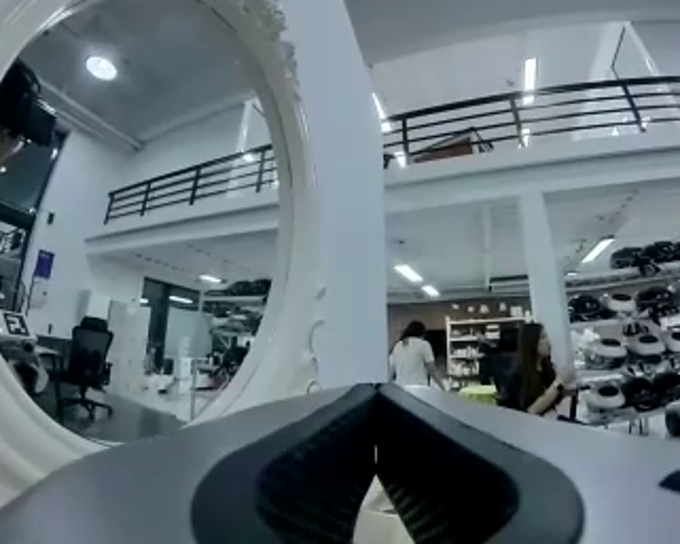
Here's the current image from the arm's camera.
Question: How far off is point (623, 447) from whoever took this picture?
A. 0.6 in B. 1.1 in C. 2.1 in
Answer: C

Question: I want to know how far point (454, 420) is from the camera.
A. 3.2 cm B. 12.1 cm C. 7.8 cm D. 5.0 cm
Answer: C

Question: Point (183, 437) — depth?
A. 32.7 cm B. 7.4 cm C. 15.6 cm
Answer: B

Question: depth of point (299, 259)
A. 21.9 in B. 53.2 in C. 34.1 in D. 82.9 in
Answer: A

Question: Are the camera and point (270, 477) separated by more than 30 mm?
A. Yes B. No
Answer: A

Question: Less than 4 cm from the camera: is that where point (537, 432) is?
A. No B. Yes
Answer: A

